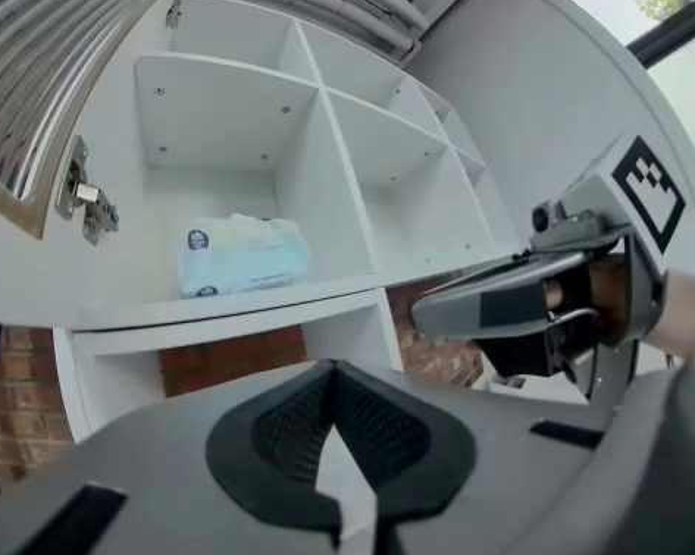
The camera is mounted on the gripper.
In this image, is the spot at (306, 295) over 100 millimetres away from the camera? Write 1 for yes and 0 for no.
1
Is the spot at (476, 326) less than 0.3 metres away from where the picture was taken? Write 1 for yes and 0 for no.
1
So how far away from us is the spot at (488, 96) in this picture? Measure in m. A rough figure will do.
0.82 metres
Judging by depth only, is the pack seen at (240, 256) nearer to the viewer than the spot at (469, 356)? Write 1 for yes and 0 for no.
1
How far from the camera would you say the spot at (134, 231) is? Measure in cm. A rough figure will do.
24 centimetres
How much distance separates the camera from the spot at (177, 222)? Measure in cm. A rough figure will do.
34 centimetres
